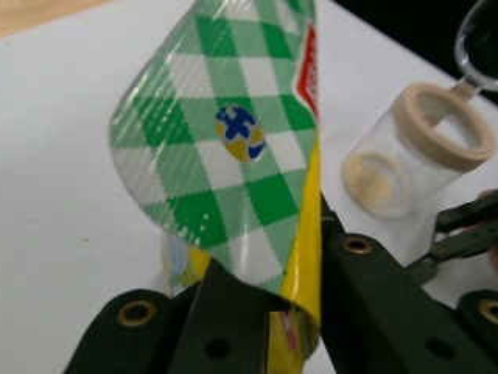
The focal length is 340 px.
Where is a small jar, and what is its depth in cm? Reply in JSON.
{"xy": [428, 142], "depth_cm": 23.9}
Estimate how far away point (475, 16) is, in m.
0.258
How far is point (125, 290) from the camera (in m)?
0.211
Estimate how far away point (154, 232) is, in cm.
23.8
